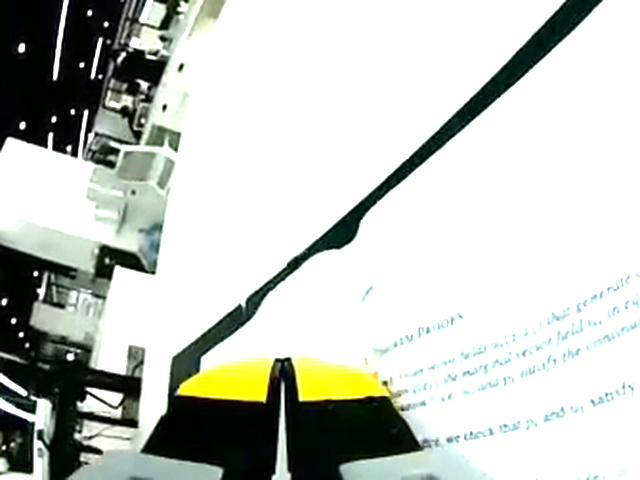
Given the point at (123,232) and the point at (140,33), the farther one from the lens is the point at (140,33).
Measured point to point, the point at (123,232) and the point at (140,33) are 9.4 ft apart.
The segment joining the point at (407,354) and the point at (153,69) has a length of 15.4 ft.
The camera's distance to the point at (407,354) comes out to 0.3 ft.
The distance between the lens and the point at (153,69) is 13.0 ft.
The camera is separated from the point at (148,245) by 12.2 ft.
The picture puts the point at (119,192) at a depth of 10.8 ft.
